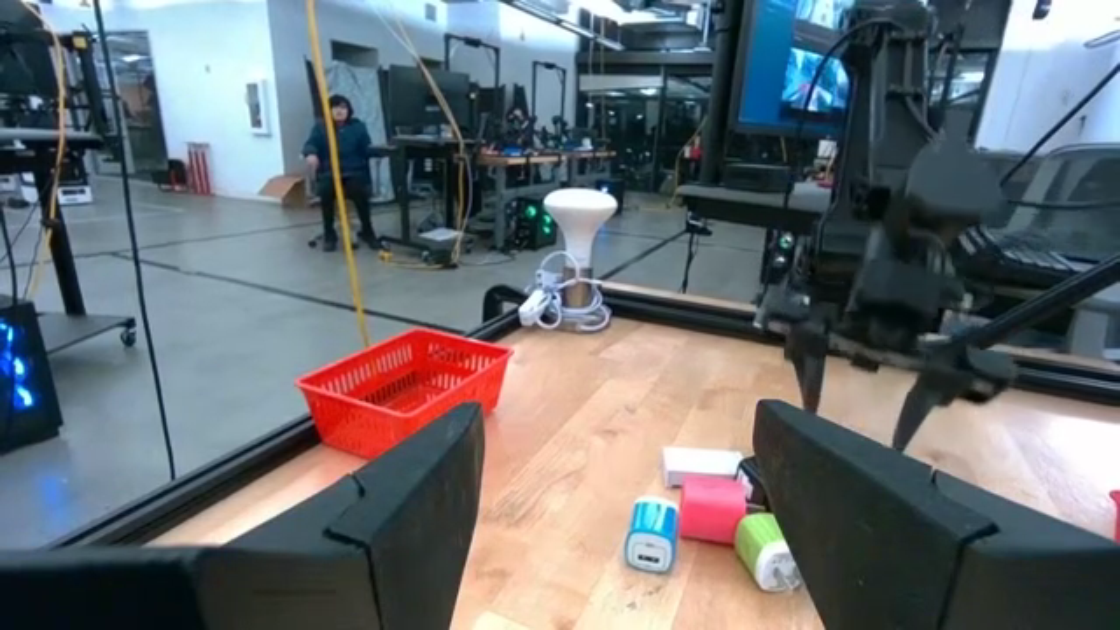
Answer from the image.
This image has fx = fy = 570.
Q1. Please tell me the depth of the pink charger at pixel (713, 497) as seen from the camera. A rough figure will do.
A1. 37 cm from the camera.

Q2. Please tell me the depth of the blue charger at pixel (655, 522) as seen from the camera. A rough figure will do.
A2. 35 cm from the camera.

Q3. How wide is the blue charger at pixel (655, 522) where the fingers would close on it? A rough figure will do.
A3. 3 cm or so.

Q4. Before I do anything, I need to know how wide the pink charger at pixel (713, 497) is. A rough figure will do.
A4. About 4 cm, judging by the image.

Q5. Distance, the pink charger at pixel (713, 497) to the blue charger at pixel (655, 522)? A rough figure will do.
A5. About 5 cm, straight-line.

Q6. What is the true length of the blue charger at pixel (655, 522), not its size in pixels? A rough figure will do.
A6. 4 cm.

